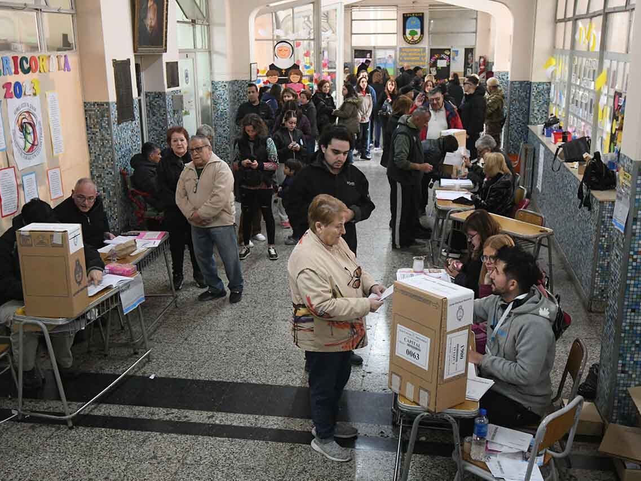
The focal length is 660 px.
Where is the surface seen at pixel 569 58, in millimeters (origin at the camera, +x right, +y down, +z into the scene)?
(3660, -2672, 9687)

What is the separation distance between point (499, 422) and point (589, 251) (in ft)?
10.5

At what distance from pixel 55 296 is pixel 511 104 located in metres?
9.79

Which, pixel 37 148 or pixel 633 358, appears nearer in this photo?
pixel 633 358

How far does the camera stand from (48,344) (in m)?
4.25

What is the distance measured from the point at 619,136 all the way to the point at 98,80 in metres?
5.44

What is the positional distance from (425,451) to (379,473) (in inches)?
14.8

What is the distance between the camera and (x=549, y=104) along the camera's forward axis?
11.5 meters

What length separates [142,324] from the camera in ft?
17.4

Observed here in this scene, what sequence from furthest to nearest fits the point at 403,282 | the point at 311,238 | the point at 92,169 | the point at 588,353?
1. the point at 92,169
2. the point at 588,353
3. the point at 311,238
4. the point at 403,282

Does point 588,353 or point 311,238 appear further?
point 588,353

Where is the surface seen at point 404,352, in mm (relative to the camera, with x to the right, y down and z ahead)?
(407, 540, 3196)

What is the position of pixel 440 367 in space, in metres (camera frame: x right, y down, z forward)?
(0.55, 0.58, 3.04)

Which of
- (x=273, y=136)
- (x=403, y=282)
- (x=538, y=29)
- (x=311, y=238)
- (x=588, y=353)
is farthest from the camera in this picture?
(x=538, y=29)

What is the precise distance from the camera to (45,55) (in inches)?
254

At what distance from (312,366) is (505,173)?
371 centimetres

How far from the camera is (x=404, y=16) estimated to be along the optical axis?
911 inches

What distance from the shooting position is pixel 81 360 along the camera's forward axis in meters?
5.35

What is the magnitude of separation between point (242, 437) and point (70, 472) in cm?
103

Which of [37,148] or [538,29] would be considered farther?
[538,29]

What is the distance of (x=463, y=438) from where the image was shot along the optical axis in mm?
4082

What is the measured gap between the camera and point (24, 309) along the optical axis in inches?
170

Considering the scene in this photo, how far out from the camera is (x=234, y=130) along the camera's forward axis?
39.7 feet
